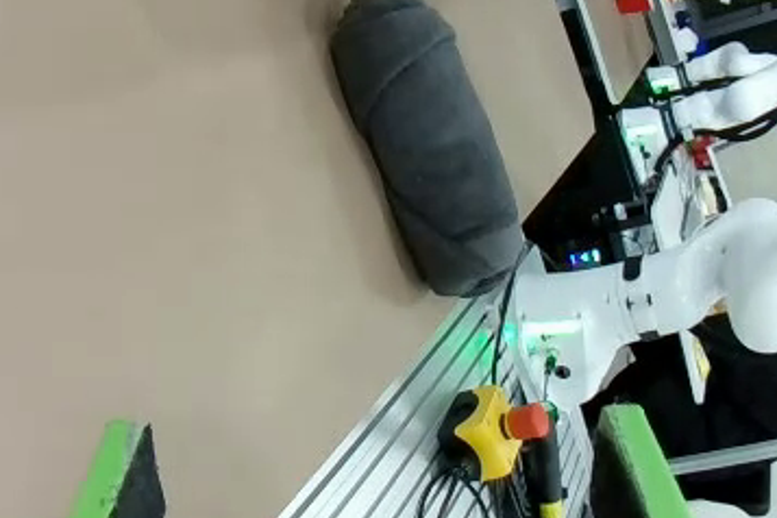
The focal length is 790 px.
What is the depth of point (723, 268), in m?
0.918
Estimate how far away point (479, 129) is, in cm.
50.5
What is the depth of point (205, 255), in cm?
36.3
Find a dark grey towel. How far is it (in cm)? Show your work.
Pixel: (416, 109)
Endpoints: (376, 160), (487, 116)
Size in pixels = √((487 - 376)² + (160 - 116)²) = 119 px
Real size ≈ 7.8 cm
Distance from the camera = focal length × real size / size in pixels = 790 × 7.8 / 119 = 51.8 cm
